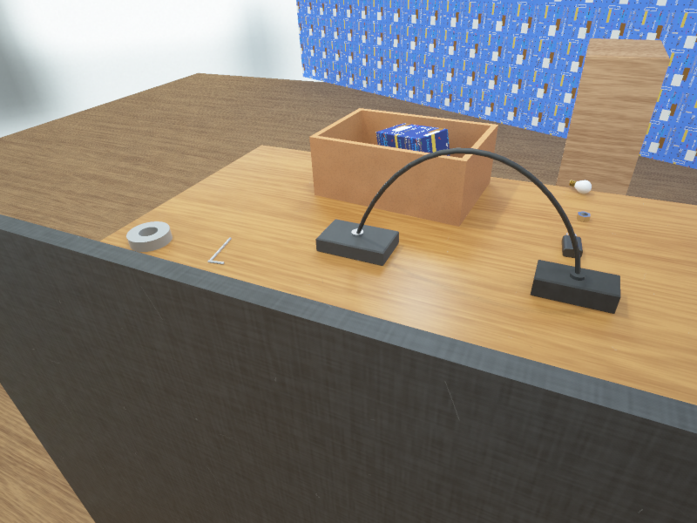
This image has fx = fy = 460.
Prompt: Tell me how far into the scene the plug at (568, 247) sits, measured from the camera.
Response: 0.707 m.

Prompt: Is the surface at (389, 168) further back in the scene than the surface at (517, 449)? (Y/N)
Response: Y.

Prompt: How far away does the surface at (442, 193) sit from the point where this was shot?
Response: 0.787 m.

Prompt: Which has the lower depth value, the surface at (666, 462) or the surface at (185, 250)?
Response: The surface at (666, 462).

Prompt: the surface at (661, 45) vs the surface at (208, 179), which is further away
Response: The surface at (661, 45).

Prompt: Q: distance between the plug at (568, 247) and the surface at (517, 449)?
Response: 0.492 m.

